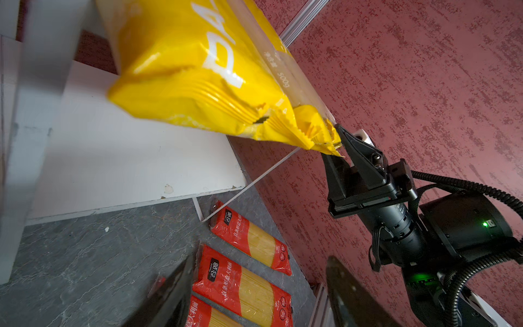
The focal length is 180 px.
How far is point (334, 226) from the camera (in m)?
0.62
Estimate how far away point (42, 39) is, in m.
0.06
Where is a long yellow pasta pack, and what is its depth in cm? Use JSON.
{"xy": [197, 78], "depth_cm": 5.3}
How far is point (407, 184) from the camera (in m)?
0.20
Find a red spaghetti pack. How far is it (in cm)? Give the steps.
Location: (235, 229)
Edge pixels: (246, 253), (262, 230)
Size in the image = √((262 - 246)² + (253 - 230)²) = 28 px
True size ≈ 7.6 cm
Depth = focal length · true size / size in the image = 180 · 7.6 / 28 = 48.9 cm
